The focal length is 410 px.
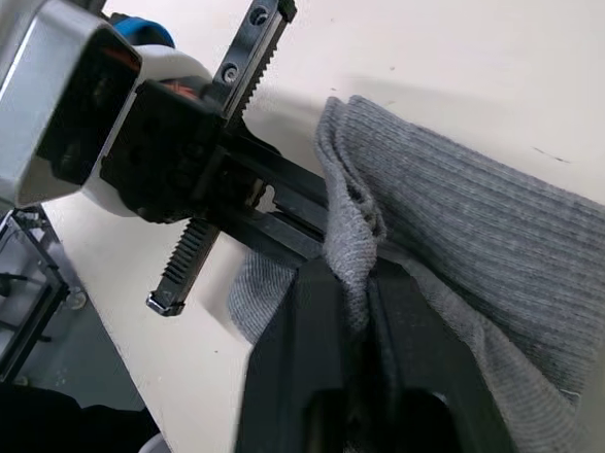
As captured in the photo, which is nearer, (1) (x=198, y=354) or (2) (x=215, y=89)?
(2) (x=215, y=89)

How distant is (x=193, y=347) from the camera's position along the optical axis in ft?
0.575

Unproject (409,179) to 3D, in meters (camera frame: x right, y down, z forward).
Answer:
(0.030, -0.013, 0.112)

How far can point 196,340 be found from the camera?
0.176 meters

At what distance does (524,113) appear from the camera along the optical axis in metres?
0.126

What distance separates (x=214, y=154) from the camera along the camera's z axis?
0.123 meters

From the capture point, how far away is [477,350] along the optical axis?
0.085 metres

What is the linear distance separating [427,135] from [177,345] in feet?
0.455

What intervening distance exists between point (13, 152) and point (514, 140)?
132 mm

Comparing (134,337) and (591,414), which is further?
(134,337)

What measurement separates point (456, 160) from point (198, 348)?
0.129 m

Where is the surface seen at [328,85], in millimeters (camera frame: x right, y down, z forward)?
(12, -65, 186)

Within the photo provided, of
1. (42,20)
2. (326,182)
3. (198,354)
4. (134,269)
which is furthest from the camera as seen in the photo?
(134,269)

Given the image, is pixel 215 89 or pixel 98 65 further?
pixel 215 89

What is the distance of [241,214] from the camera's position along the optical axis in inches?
5.03

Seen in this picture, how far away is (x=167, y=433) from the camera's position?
0.547ft

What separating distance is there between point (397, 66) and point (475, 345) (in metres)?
0.121

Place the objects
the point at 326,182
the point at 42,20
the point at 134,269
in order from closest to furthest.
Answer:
the point at 42,20
the point at 326,182
the point at 134,269

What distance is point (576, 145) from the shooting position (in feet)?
0.371

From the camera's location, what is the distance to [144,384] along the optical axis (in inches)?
7.25

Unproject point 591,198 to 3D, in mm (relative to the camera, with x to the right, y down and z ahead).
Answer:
(78, -8, 105)

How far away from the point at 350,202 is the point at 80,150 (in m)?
0.069

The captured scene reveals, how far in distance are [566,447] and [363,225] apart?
6.6 centimetres
